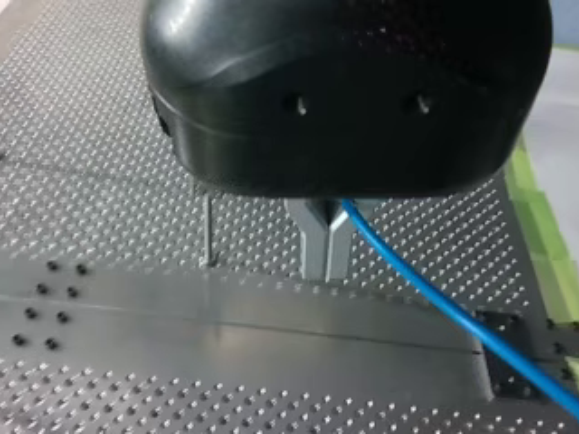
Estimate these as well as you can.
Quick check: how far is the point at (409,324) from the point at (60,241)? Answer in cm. approximately 38.4 cm
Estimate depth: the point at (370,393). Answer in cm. approximately 51.2 cm
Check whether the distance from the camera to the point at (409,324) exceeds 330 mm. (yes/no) yes
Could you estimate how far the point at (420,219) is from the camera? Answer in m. approximately 0.683 m
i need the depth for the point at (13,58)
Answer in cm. approximately 82.8 cm
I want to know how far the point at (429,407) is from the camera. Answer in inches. approximately 20.0 in
